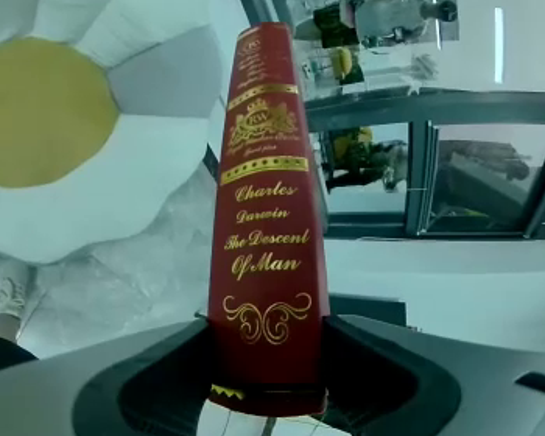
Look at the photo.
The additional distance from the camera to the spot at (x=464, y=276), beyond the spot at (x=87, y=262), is 48.3cm.
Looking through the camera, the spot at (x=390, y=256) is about 137.9cm away.
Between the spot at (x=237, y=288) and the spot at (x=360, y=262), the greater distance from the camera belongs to the spot at (x=360, y=262).
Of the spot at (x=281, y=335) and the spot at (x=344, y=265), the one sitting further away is the spot at (x=344, y=265).
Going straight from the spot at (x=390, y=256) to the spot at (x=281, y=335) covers 148.1cm.
